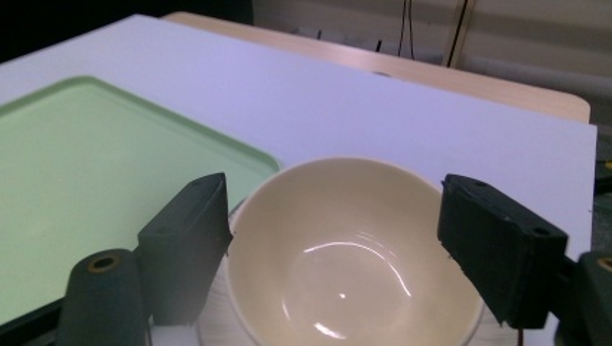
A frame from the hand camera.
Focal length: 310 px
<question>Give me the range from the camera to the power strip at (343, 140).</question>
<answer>Power strip not visible.</answer>
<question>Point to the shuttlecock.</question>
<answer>Shuttlecock not visible.</answer>
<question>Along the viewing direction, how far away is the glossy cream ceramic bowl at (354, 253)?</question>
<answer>~21.0 cm.</answer>
